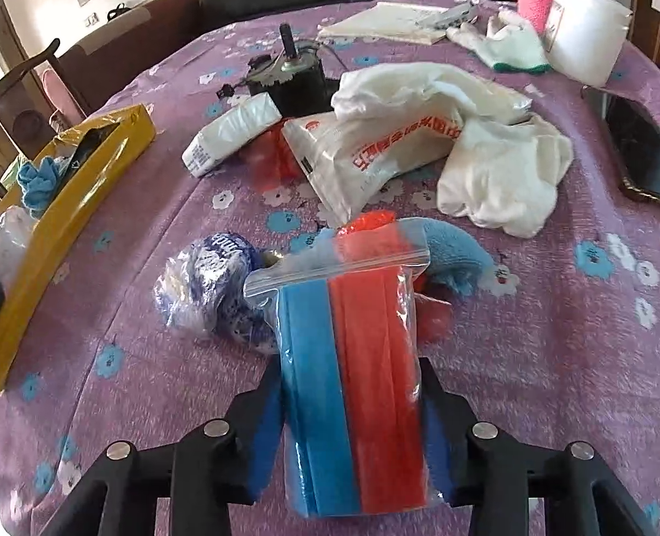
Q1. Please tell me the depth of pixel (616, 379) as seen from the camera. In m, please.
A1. 0.102 m.

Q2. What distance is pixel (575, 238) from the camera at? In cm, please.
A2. 14.4 cm.

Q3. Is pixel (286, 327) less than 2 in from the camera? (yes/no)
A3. No.

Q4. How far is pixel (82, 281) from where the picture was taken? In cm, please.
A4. 20.8 cm.

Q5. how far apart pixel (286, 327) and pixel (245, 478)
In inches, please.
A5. 2.0 in.

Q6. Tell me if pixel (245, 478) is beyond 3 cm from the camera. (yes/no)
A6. Yes.

